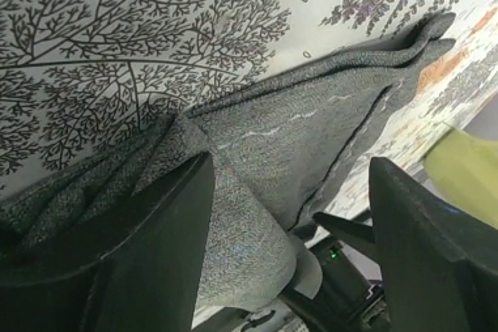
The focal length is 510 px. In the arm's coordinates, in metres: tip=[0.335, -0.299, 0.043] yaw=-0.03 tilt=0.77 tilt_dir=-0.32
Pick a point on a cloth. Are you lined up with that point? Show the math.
Cloth: pixel (284, 137)
Where the gripper would land if lowered vertically: (241, 116)
Offset right in the picture ≈ 0.014 m
Offset up in the picture ≈ -0.032 m
Picture right, in the arm's axes = (cos(yaw), sin(yaw)) = (cos(-0.03), sin(-0.03)) = (1.000, -0.030)
Picture up, in the arm's axes = (-sin(yaw), cos(yaw)) = (0.030, 1.000)
Move = offset right × picture right + offset up × picture up = 0.014 × (1.000, -0.030) + (-0.032) × (0.030, 1.000) = (0.013, -0.032) m
Target = tip + move = (0.335, -0.299) + (0.013, -0.032) = (0.348, -0.331) m
Length of the move = √(0.013² + (-0.032)²) = 0.035 m
Lined up (within 0.02 m)? 0.035 ≥ 0.02, so no
